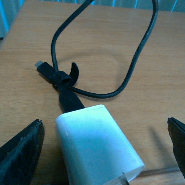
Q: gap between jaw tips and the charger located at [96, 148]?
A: 1.9 centimetres.
